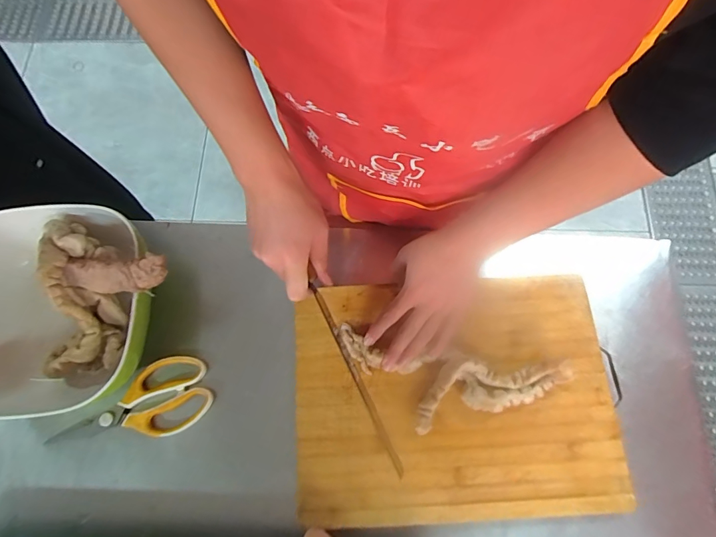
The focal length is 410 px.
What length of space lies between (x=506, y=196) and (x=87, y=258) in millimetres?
478

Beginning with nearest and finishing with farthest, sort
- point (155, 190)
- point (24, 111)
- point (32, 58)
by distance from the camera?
point (24, 111), point (155, 190), point (32, 58)

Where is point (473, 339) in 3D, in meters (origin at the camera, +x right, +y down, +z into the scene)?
(0.147, 0.091, 0.522)

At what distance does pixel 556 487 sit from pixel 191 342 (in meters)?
0.480

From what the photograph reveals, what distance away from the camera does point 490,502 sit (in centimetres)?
45.8

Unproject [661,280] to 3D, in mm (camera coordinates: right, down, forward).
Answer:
(414, 16, 555)

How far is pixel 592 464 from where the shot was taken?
0.467 metres

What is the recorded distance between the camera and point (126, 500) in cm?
50.1

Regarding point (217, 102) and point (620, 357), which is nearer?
point (217, 102)

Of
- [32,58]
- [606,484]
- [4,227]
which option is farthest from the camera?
[32,58]

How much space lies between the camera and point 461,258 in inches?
17.44

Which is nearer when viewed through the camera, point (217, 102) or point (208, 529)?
point (217, 102)

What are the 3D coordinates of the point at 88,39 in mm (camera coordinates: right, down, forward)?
(-1160, -983, 1759)

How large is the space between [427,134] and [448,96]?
4.7cm

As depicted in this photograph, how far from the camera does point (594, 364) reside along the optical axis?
1.628ft

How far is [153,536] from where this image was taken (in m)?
0.483

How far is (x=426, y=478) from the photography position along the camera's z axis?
0.466 m

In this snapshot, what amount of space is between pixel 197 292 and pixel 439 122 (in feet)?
1.457

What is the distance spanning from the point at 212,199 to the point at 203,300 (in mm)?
1039

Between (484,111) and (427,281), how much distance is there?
0.246 m

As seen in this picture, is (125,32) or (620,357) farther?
(125,32)

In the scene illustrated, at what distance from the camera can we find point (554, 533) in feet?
1.515

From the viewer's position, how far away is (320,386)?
0.488 metres
